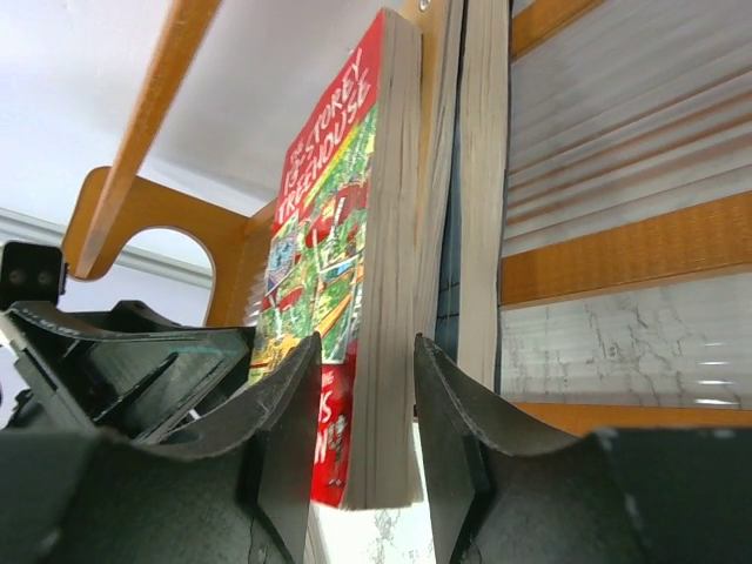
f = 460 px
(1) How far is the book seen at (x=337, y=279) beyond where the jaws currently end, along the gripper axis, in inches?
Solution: 1.3
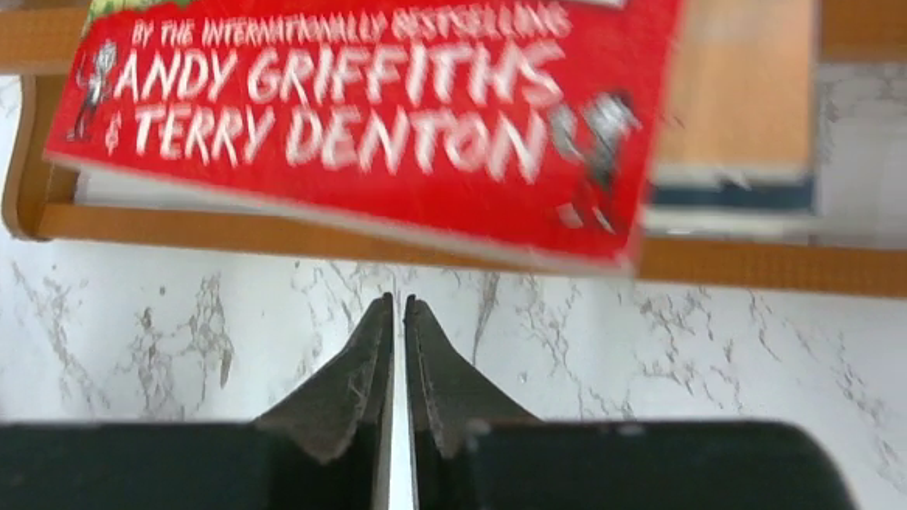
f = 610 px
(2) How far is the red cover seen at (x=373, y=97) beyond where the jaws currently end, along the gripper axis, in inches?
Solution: 0.4
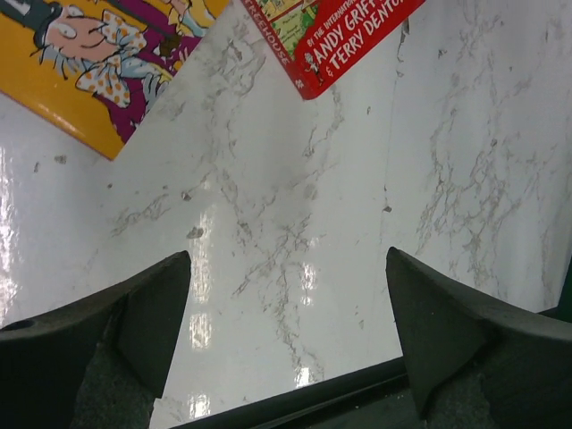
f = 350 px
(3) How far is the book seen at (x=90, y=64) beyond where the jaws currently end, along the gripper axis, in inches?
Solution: 3.5
